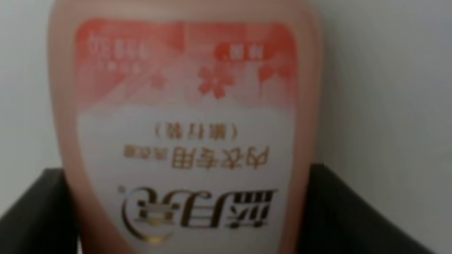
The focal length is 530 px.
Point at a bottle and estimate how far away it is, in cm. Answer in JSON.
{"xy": [185, 99], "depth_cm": 10.3}
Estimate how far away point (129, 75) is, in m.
0.10
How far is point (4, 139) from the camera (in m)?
0.14
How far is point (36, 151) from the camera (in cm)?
14.2
